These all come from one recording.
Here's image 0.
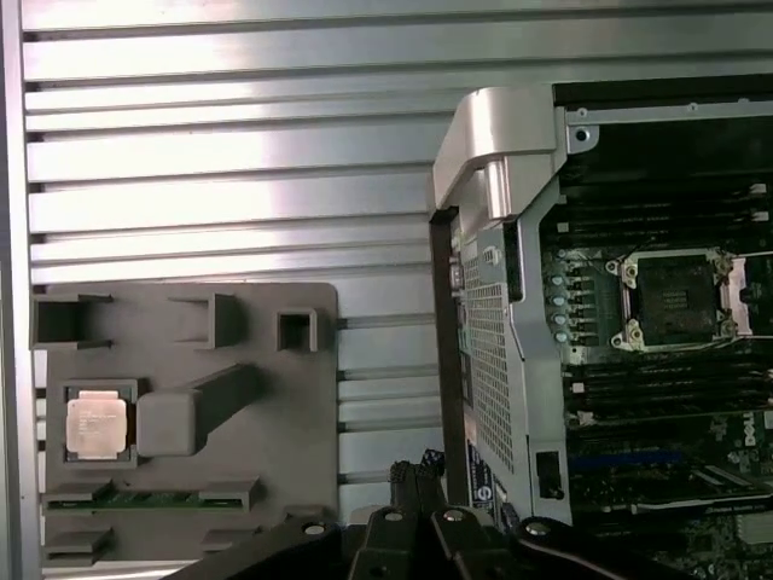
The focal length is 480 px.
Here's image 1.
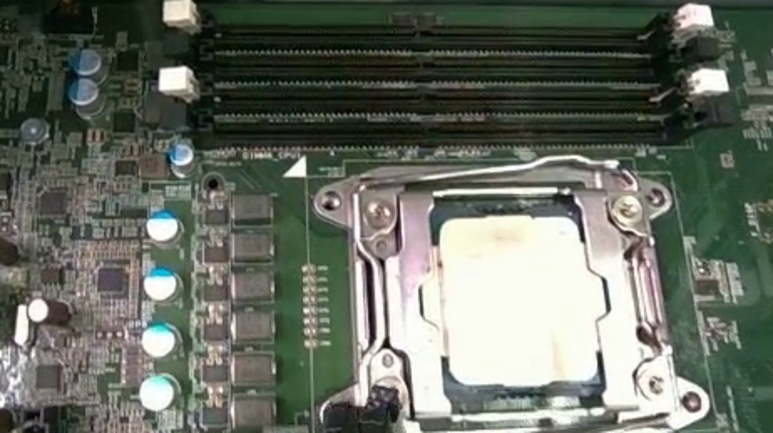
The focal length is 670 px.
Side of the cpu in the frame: right.
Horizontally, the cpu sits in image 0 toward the left.
